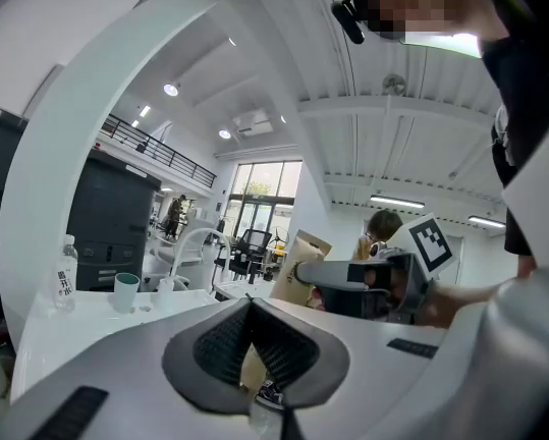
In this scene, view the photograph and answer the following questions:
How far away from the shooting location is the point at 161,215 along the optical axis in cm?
533.1

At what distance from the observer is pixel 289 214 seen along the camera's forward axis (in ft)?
17.984

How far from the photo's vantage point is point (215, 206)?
6.514 metres

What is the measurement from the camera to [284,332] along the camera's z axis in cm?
7.3

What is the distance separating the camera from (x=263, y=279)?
153.1 centimetres

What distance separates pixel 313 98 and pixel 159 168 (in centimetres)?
545.9

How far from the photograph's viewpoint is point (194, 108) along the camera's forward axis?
4579 millimetres

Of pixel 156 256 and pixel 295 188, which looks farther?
pixel 295 188

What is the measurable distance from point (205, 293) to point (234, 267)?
125.1 centimetres

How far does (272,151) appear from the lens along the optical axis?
5.734 m

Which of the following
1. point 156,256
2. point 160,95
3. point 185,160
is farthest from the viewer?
point 185,160

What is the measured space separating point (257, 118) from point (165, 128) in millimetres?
3635

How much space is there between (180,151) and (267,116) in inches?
141.24

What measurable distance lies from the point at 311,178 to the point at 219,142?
4.541 metres

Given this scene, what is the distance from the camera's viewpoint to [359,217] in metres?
4.415

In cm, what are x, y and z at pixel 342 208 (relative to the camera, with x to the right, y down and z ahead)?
(210.3, -36.1, 462.5)

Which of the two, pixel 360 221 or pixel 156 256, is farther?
pixel 360 221

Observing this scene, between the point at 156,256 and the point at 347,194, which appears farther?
the point at 347,194

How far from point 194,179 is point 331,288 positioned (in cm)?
682.0

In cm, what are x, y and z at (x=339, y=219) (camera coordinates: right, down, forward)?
(199.5, -2.0, 461.3)

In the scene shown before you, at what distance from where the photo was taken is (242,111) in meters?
4.663

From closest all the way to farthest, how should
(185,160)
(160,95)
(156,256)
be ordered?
1. (156,256)
2. (160,95)
3. (185,160)

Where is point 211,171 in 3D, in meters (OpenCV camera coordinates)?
(-2.902, -2.295, 6.602)
